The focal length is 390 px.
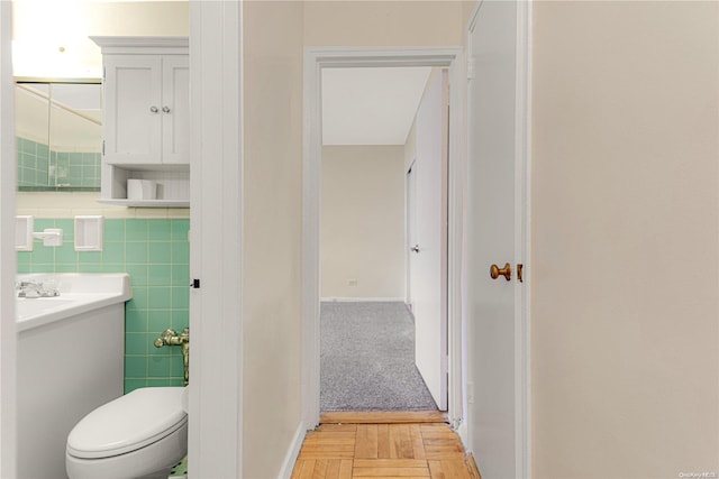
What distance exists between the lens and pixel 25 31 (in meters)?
2.02

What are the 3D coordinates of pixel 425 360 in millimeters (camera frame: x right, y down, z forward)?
(444, 820, 2664)

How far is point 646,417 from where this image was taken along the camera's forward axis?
0.68m

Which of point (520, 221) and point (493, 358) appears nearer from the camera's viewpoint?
point (520, 221)

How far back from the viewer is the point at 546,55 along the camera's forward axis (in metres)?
1.07

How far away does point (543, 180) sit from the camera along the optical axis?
1.08 metres

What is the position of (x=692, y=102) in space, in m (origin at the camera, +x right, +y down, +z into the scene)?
(0.49, -0.20, 0.58)

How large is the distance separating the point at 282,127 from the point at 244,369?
100cm

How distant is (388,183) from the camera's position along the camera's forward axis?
6312 mm

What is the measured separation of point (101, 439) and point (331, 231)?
16.6 ft

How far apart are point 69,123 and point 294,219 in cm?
123

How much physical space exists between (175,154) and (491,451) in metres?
1.90

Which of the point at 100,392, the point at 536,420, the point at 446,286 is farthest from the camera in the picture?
the point at 446,286

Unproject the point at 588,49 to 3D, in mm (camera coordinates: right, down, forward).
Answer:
(499, -414, 860)

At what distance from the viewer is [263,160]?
53.9 inches

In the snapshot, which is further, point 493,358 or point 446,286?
point 446,286

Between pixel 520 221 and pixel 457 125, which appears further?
pixel 457 125

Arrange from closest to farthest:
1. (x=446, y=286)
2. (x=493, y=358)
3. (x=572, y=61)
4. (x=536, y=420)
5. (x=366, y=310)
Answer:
(x=572, y=61) → (x=536, y=420) → (x=493, y=358) → (x=446, y=286) → (x=366, y=310)

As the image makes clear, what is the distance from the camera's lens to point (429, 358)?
8.27 feet

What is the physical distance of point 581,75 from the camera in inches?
34.9

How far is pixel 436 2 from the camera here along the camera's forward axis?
2.10m

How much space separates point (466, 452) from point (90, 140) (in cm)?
241

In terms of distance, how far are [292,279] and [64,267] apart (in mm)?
1160
